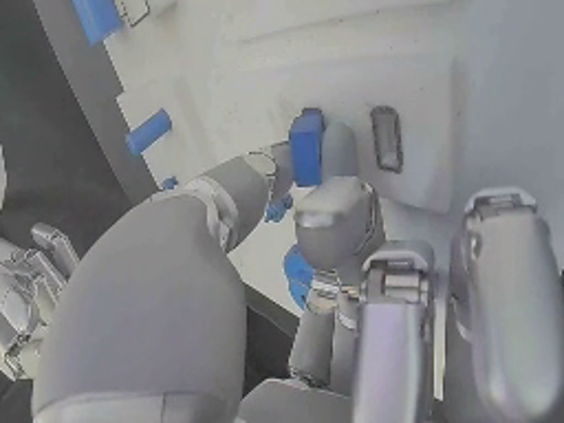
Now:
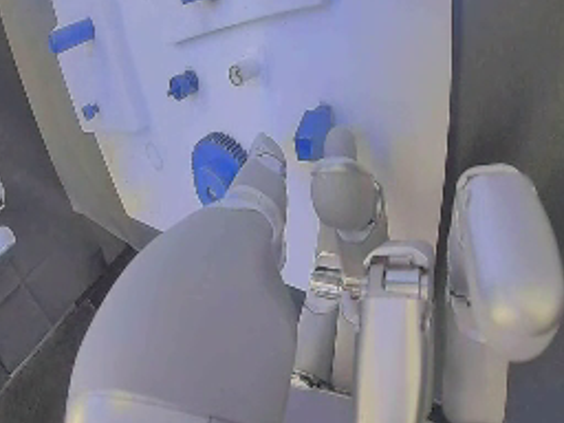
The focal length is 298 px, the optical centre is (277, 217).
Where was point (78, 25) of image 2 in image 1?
[153, 119]
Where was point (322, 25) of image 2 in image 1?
[439, 214]
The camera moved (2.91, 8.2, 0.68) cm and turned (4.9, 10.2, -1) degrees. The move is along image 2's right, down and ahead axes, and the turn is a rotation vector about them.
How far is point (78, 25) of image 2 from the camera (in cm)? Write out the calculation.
Match in image 1: (153, 119)
Lens distortion: too large to triangulate
Depth by eye ≈ 19.3 cm
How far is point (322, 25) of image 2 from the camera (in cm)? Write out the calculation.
Match in image 1: (439, 214)
Lens distortion: too large to triangulate
Depth by eye ≈ 12.6 cm
